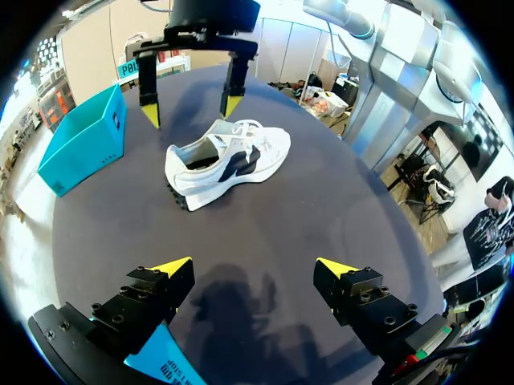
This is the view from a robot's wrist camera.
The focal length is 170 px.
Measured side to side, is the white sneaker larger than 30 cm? no
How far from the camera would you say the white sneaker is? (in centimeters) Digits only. 29.4
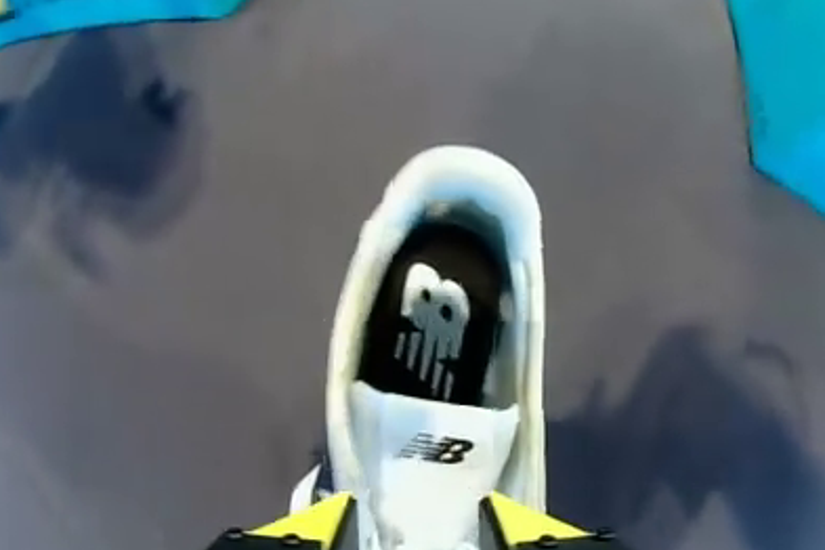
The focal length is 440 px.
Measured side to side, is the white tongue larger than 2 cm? yes
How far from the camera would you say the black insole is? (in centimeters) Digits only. 19.8
